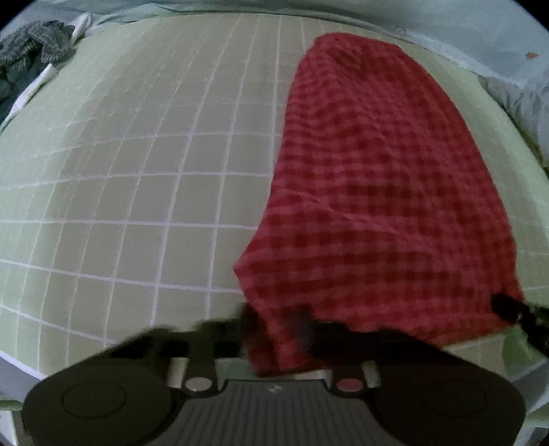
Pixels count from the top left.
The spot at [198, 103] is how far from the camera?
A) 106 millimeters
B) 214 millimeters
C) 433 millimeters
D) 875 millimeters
B)
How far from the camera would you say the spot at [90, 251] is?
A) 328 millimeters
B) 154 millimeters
B)
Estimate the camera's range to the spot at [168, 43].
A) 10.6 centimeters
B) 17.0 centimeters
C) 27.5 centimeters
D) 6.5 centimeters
C)
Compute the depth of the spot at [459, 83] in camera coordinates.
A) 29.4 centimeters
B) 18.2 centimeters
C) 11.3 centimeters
A)
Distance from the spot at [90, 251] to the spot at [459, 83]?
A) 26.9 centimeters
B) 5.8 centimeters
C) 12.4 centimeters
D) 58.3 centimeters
D)
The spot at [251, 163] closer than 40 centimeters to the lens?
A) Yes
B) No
A)
